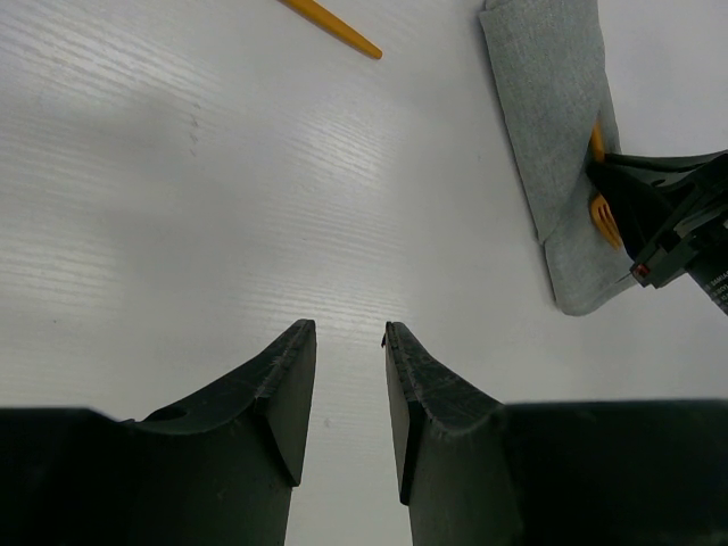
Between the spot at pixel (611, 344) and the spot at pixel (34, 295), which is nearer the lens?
The spot at pixel (34, 295)

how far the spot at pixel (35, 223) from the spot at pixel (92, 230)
About 23 millimetres

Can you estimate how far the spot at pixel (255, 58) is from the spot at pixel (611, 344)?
About 407 millimetres

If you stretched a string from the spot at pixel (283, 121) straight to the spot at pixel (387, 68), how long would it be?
About 69 millimetres

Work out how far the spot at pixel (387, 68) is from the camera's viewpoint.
About 256 millimetres

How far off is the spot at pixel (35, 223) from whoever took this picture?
About 208 millimetres

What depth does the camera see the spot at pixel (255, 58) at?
About 226 millimetres

